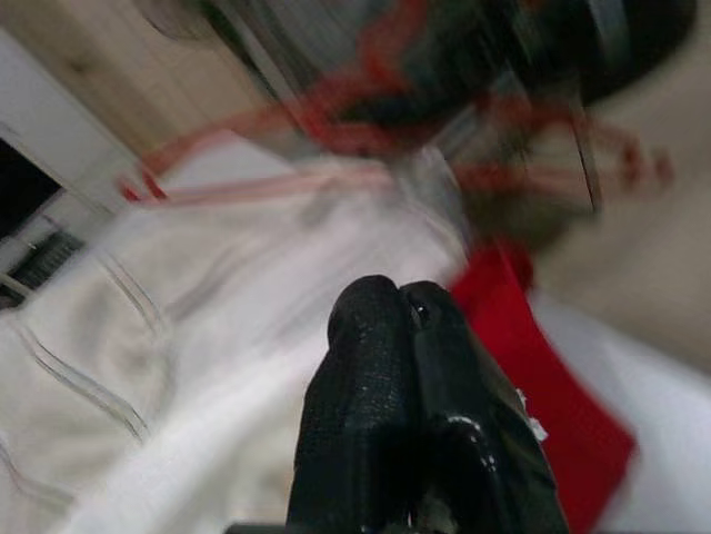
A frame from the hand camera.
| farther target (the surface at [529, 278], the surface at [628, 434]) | surface at [529, 278] |
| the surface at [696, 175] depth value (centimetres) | 87.0 |
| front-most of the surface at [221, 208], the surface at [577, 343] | surface at [577, 343] |
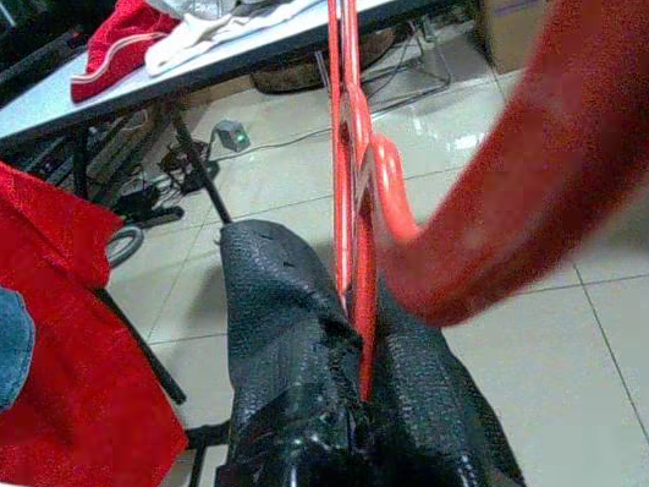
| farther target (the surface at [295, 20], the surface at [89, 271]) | surface at [89, 271] |
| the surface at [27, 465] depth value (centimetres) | 65.1 |
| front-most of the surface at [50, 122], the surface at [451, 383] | surface at [451, 383] |
